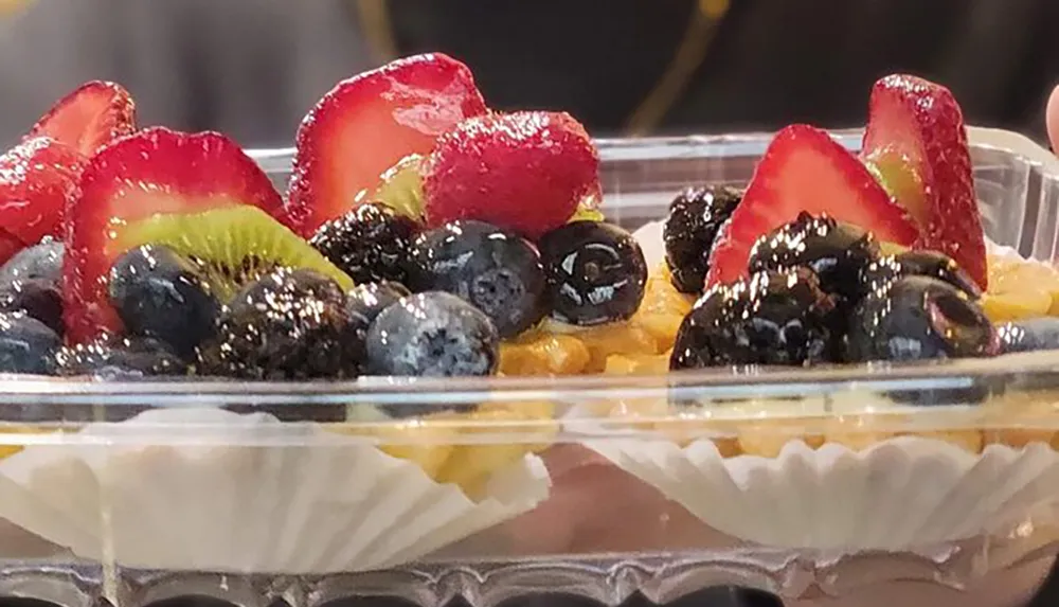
Prompt: Checking: how far is the kiwi slice seen at (231, 245) from my camera right now?
Response: 28.4 cm

